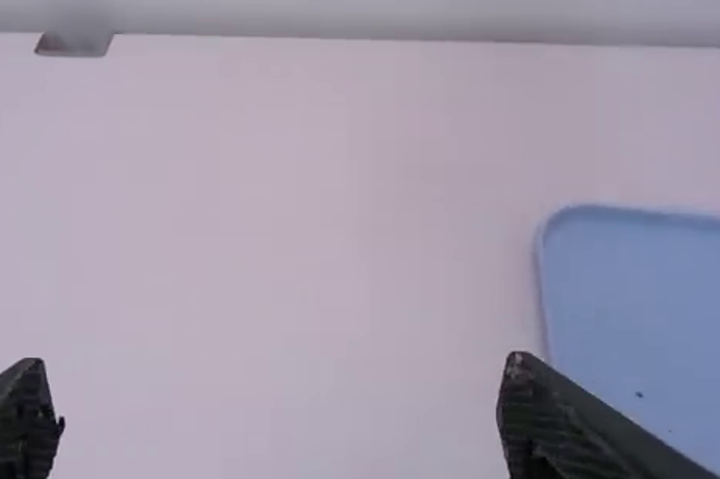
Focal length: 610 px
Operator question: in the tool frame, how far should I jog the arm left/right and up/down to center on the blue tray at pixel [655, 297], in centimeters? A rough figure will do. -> 22 cm to the right, 15 cm down
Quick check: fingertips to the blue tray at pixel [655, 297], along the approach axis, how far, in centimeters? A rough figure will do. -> 21 cm
